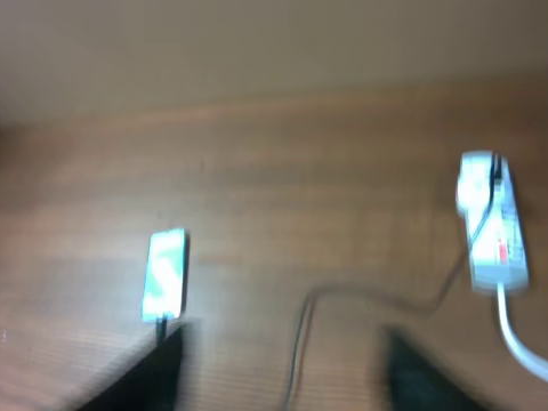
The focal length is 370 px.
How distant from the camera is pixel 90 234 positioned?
28.33 inches

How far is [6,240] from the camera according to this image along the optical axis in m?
0.77

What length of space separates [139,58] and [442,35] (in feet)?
1.92

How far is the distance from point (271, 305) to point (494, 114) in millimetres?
499

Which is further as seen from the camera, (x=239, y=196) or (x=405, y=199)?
(x=239, y=196)

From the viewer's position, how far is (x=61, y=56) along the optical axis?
2.602 feet

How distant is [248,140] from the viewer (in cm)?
74.4

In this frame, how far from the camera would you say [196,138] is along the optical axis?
78.8cm

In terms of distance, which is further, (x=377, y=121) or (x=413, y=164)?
(x=377, y=121)

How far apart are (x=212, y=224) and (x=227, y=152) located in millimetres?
164

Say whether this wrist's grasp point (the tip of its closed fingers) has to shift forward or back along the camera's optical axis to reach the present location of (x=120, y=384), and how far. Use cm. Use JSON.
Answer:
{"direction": "back", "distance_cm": 3.1}

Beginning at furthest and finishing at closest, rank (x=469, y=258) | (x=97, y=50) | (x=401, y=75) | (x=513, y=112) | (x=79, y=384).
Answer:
(x=97, y=50), (x=401, y=75), (x=513, y=112), (x=79, y=384), (x=469, y=258)

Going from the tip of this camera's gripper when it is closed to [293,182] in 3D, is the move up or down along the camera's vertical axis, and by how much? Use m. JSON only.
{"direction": "up", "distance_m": 0.076}

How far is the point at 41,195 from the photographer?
32.29 inches

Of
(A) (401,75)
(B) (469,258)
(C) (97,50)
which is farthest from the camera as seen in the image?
(C) (97,50)

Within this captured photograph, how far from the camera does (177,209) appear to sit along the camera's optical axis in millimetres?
696

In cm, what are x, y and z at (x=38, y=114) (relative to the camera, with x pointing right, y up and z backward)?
(-60.7, 23.4, -96.8)

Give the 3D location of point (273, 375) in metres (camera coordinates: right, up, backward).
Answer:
(0.000, -0.227, -0.495)

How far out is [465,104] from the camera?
652 mm

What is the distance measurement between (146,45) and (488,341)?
0.76 m

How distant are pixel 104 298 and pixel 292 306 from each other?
0.33 m

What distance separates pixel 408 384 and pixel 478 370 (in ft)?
1.50

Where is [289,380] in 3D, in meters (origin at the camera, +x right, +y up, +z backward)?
(0.021, -0.231, -0.486)

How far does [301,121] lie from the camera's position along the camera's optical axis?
73.5 centimetres

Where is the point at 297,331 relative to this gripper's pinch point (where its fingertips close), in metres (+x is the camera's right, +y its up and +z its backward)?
(0.030, -0.142, -0.422)

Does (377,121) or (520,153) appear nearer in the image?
(520,153)

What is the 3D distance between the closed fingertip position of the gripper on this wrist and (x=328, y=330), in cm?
44.0
